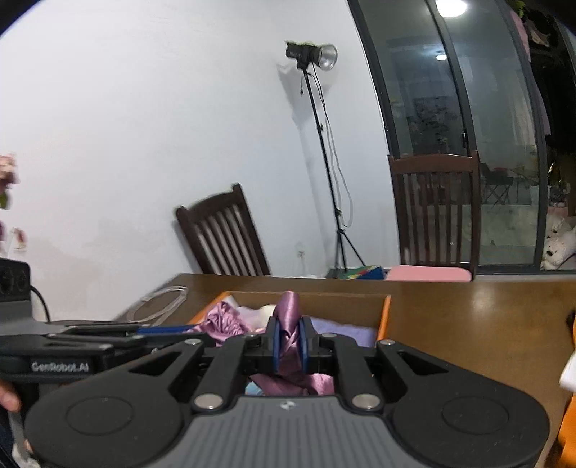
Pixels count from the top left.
Operator: Report the point-to-point distance between point 462,113 and point 432,187.
(A) 0.79 m
(B) 0.21 m
(C) 0.41 m
(D) 1.54 m
Robot: A
Operator: Report the point-to-point distance between the light stand located at 324,151 and the scrunchie located at 288,324.
(A) 0.92 m
(B) 2.85 m
(C) 4.99 m
(D) 1.62 m
Robot: D
Operator: Report the point-to-point distance between point 251,189 and the wooden table located at 486,317.
(A) 1.20 m
(B) 2.49 m
Robot: A
Operator: Report the point-to-point distance between point 481,154 and point 79,187.
(A) 2.16 m
(B) 3.63 m
Robot: A
Operator: Report the point-to-point distance between point 383,162 and point 301,324.
(A) 0.88 m
(B) 1.77 m
(C) 3.55 m
(D) 7.13 m
Robot: B
Operator: How far into the scene is the wooden table located at 486,317, counting from the camera?
(A) 0.84 m
(B) 0.56 m
(C) 0.37 m
Robot: C
